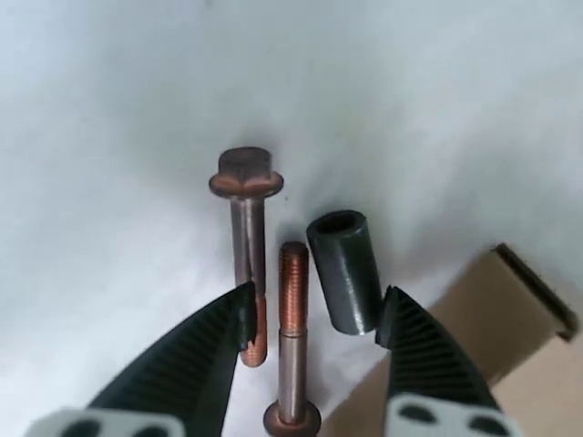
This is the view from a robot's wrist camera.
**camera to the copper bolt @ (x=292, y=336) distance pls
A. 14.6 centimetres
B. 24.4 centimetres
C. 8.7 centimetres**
A. 14.6 centimetres

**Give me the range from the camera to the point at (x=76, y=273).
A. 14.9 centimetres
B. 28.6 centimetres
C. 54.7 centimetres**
A. 14.9 centimetres

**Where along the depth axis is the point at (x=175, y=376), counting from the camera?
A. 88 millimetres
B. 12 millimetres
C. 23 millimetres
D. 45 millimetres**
A. 88 millimetres

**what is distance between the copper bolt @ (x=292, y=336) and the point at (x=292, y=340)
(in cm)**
0.2 centimetres

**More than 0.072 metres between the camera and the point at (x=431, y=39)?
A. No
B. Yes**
B. Yes

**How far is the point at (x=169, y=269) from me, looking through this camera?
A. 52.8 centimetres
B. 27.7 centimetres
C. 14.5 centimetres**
C. 14.5 centimetres

